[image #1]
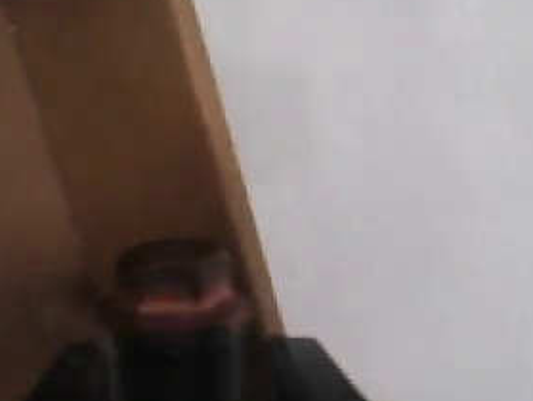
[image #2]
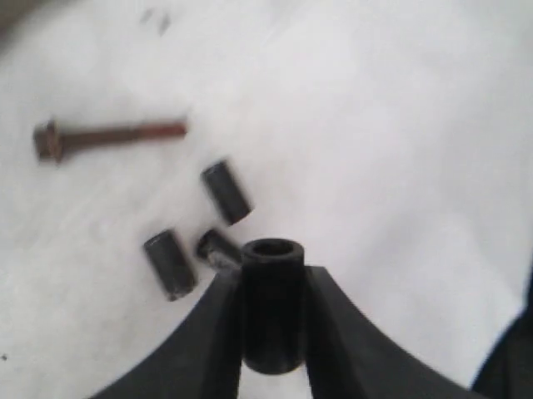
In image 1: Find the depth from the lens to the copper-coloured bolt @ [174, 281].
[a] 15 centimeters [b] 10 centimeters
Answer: [b]
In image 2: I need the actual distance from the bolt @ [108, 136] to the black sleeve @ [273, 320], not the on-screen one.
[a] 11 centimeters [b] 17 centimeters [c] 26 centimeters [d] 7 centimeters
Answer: [a]
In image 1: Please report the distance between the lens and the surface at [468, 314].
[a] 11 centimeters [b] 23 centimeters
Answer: [b]
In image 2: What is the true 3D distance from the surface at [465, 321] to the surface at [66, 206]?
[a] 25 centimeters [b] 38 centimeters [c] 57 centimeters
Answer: [a]
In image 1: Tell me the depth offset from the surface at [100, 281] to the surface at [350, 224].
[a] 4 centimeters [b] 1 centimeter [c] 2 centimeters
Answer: [a]
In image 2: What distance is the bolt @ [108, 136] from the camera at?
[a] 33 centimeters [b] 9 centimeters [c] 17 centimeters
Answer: [c]
